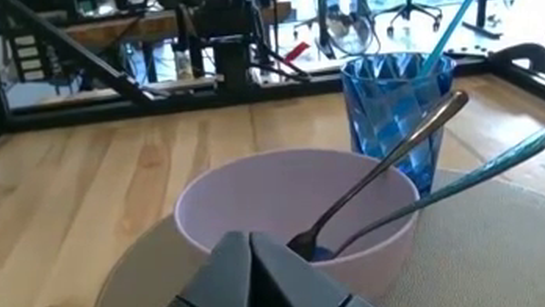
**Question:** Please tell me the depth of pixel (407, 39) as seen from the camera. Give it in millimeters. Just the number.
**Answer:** 4264

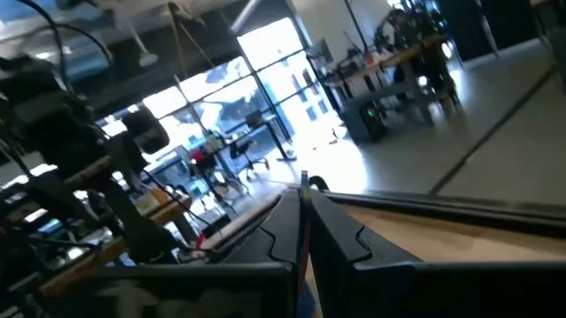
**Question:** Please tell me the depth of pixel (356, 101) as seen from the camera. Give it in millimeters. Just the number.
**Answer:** 3605

